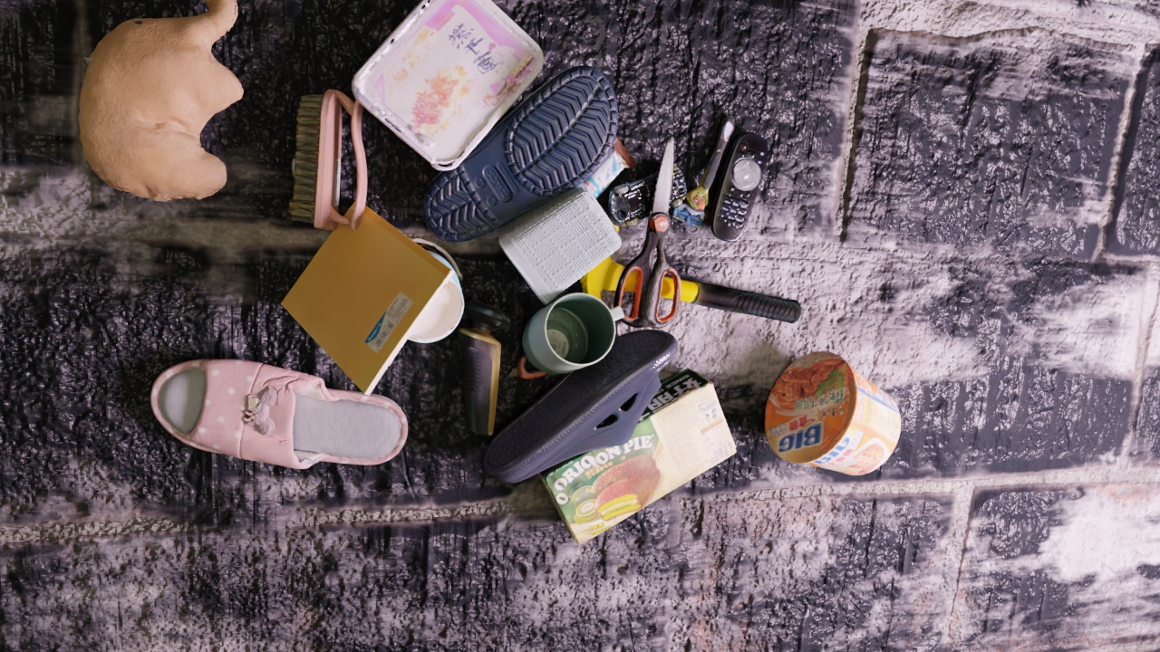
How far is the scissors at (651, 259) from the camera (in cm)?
98.1
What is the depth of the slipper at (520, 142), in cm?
92.1
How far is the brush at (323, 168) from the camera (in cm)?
87.3
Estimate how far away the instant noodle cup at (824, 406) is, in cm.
108.3
